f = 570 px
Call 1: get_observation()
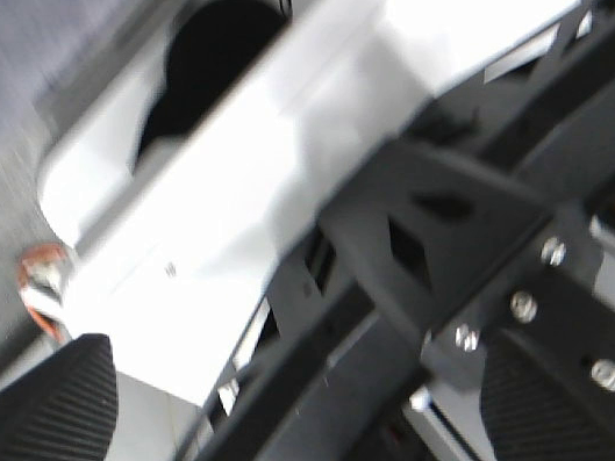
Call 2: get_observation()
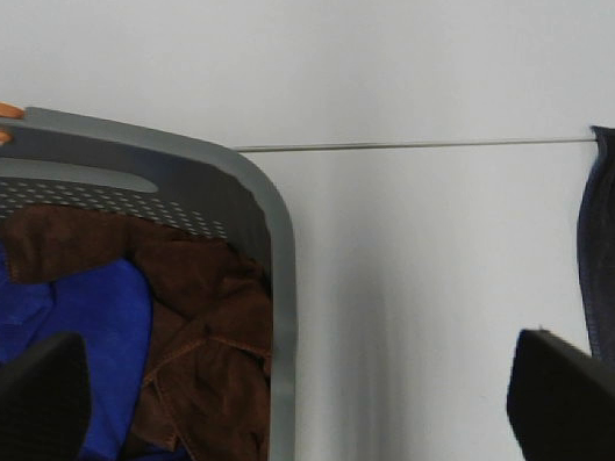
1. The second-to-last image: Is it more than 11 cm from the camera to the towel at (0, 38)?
yes
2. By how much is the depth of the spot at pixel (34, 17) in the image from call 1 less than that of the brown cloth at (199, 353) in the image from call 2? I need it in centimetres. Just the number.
20.3
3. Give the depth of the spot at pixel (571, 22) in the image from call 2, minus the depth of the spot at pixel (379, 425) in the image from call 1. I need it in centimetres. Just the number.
11.8
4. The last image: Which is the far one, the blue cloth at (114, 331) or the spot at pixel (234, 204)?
blue cloth at (114, 331)
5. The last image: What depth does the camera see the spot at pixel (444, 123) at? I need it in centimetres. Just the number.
45.1
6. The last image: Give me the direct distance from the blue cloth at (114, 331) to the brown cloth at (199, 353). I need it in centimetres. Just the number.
5.3
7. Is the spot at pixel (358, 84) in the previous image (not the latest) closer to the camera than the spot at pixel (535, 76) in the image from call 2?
yes
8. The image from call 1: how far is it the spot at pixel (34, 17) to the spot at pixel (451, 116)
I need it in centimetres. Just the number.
28.0
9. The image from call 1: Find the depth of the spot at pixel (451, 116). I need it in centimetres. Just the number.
37.9
